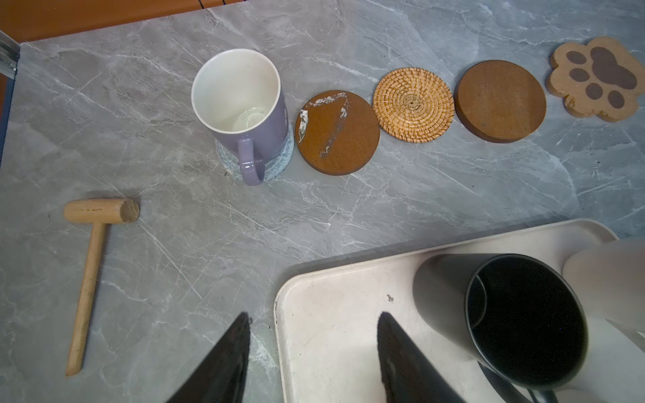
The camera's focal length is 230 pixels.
1. The glossy brown coaster at (337, 132) is to the right of the end effector, true?
yes
2. The plain brown coaster at (500, 99) is to the right of the end effector, true?
yes
3. The wooden mallet at (101, 212) is to the right of the end effector, true?
no
4. The lavender cup at (236, 94) is to the right of the end effector, true?
no
